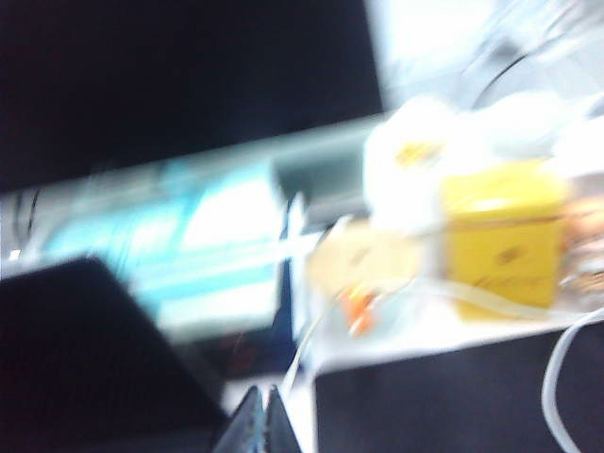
Question: Do you see a yellow box anywhere? Write 1 for yes and 0 for no.
Answer: 1

